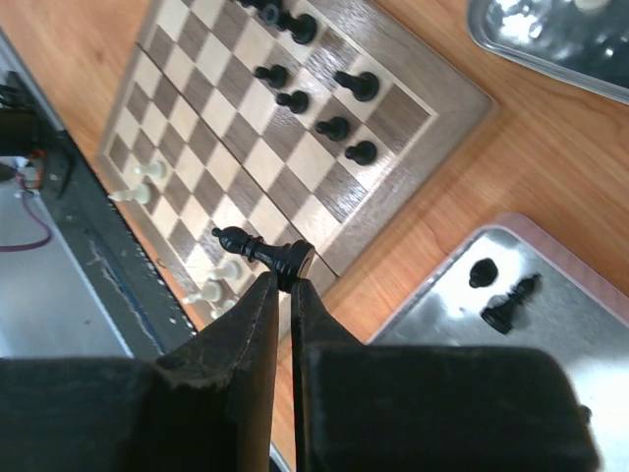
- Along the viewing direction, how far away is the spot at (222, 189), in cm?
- Approximately 34.2 centimetres.
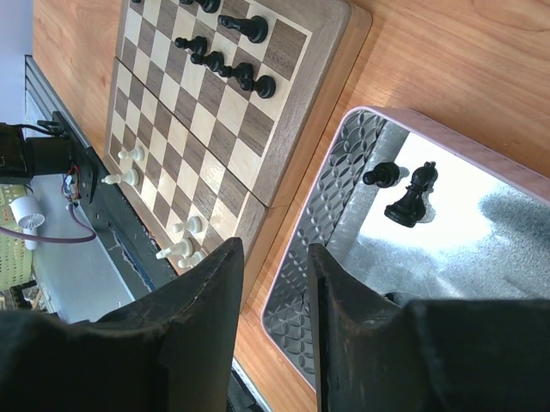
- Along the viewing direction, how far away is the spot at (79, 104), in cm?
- Approximately 59.8 centimetres.
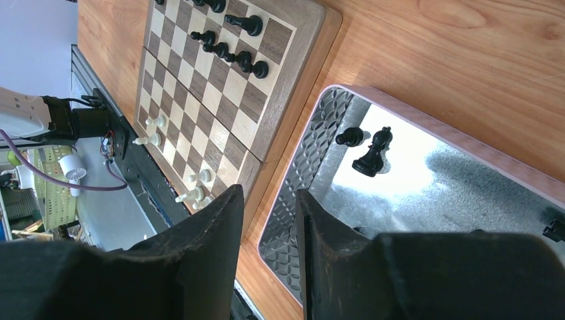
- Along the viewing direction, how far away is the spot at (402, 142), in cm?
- Approximately 20.6 centimetres.
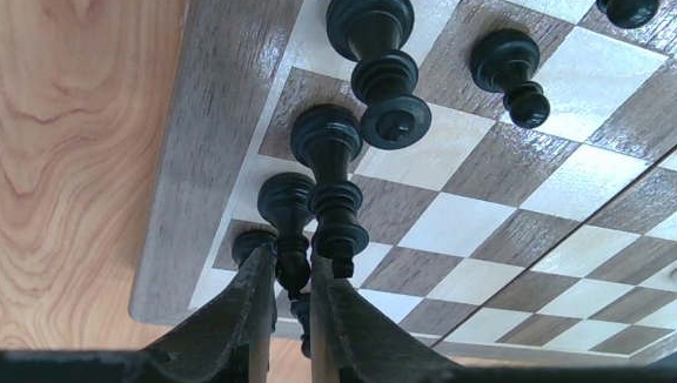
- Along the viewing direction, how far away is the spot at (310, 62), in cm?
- Approximately 12.2 centimetres.
